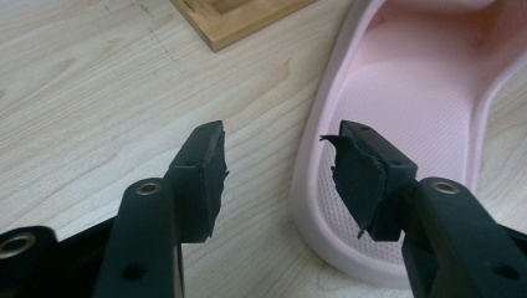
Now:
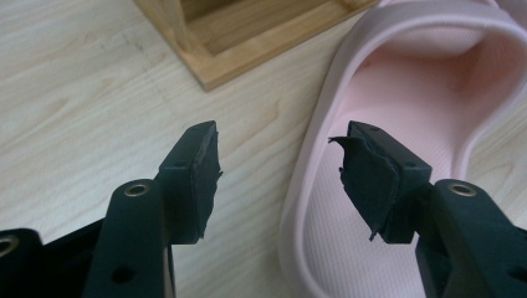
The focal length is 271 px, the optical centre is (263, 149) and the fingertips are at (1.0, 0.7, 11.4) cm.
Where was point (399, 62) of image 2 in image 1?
[415, 17]
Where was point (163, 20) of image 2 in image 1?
out of view
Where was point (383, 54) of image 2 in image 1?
[398, 9]
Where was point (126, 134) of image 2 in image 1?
[133, 93]
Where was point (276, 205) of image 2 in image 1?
[288, 161]
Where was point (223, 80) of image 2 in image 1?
[231, 39]
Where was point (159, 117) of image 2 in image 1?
[167, 76]
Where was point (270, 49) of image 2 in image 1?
[280, 7]
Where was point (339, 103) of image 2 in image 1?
[350, 63]
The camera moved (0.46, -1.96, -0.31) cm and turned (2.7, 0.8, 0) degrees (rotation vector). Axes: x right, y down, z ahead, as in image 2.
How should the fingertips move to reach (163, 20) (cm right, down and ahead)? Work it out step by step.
Match in image 1: out of view, so can't triangulate
Estimated depth: about 23.7 cm
Right of the camera: about -8.9 cm
Down from the camera: about -11.4 cm
Offset = (right, down, depth) - fingertips = (-8.9, -11.4, 23.7) - (1.0, 0.7, 11.4) = (-9.9, -12.1, 12.3) cm
Between the fingers? no
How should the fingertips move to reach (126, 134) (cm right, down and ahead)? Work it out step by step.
Match in image 1: (133, 93)
Lens distortion: small
With the camera's turn undone = (133, 93) rotated by (-2.7, -0.8, 0) degrees = (129, 106)
Disparity in y = 106 - 134 = -28 px
Pixels from centre = 106 - 149 = -43 px
Depth = (focal length * move down - pixels from centre * move ahead) / disparity = (271 * (-1.96) - (-43) * (-0.31)) / (-28) = (-531.16 - 13.33) / (-28) = -544.49 / (-28) = 19.4 cm
Right of the camera = (x - centre x) * depth / focal length = (126 - 263) * 19.4 / 271 = -9.8 cm
Down from the camera = (y - centre y) * depth / focal length = (134 - 149) * 19.4 / 271 = -1.1 cm
Offset = (right, down, depth) - fingertips = (-9.8, -1.1, 19.4) - (1.0, 0.7, 11.4) = (-10.8, -1.8, 8.0) cm
Between the fingers? no
